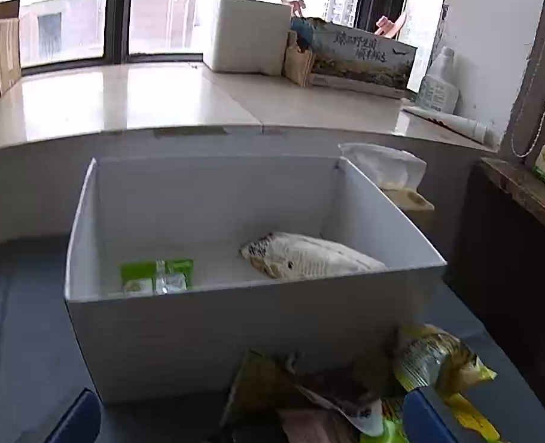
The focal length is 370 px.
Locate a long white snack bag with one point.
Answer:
(312,258)

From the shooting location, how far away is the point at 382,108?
0.740m

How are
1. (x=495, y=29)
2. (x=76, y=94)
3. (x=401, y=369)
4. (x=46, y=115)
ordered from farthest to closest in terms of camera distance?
1. (x=495, y=29)
2. (x=76, y=94)
3. (x=46, y=115)
4. (x=401, y=369)

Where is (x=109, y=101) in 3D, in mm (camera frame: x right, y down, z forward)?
(-245, -194, 508)

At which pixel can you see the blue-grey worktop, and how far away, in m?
(34,407), 0.227 m

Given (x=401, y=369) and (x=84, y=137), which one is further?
(x=84, y=137)

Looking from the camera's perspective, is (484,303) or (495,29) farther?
(484,303)

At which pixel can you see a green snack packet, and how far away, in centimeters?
(157, 277), 36.9 centimeters

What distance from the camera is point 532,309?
1.078 m

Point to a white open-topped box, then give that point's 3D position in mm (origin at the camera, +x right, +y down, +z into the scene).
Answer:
(237, 336), at (-24, 79, 245)

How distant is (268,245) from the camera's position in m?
0.394

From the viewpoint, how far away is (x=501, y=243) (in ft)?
2.976

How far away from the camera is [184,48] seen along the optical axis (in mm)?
905

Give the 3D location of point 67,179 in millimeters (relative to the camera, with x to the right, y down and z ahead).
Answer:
(-248, -60, 400)

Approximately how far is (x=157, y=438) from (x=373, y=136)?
49.8 cm

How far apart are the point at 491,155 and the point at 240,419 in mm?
727

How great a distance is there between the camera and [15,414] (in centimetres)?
21.6

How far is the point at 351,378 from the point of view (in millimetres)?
307

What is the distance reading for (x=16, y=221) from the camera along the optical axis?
39.3cm

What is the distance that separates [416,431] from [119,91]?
0.625m

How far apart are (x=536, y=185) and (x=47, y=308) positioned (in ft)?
2.789
